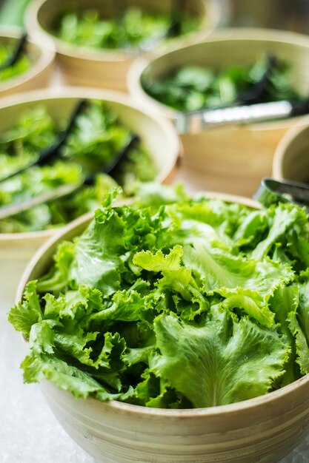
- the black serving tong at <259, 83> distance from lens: 1.41m
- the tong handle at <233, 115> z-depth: 1.23m
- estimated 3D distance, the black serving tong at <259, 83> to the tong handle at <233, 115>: 0.21m
